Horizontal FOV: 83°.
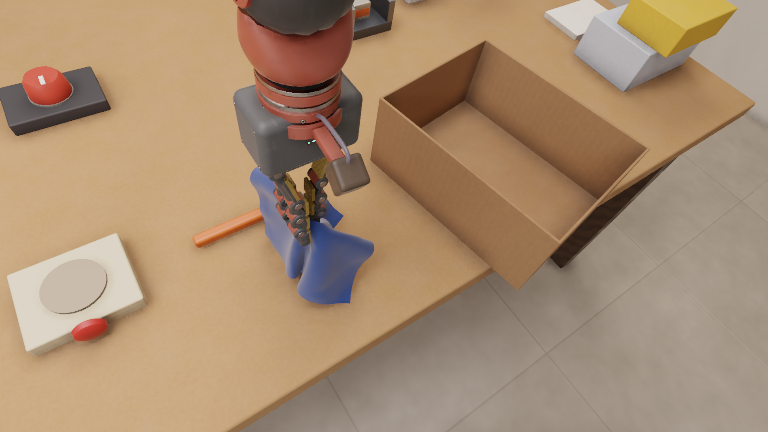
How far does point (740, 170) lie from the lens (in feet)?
6.32

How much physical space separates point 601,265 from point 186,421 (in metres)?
1.46

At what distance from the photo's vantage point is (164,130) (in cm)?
68.2

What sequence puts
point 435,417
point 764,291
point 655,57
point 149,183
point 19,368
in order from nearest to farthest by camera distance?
1. point 19,368
2. point 149,183
3. point 655,57
4. point 435,417
5. point 764,291

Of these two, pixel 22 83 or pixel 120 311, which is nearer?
pixel 120 311

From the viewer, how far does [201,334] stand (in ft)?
1.70

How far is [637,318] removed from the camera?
1.45 m

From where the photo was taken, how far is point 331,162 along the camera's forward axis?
0.995 feet

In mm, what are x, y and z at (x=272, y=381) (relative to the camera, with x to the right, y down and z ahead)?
(-127, 188, 498)

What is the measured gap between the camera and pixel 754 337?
1464mm

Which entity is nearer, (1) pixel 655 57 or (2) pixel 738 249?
(1) pixel 655 57

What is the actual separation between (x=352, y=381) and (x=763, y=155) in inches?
83.41

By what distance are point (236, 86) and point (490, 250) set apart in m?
0.51

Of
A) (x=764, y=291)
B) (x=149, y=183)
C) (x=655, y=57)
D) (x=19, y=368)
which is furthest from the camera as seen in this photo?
(x=764, y=291)

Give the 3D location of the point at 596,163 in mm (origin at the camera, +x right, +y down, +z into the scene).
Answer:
(329, -81, 679)

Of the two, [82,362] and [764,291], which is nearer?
[82,362]

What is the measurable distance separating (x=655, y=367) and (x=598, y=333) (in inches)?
7.40

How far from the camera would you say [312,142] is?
35.1 centimetres

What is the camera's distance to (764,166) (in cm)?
196.2

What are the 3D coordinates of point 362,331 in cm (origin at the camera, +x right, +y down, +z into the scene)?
(-2.7, 14.3, 54.4)

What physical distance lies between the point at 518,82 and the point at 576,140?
13.0 centimetres

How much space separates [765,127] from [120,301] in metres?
2.75

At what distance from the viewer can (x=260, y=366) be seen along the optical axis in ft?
1.66
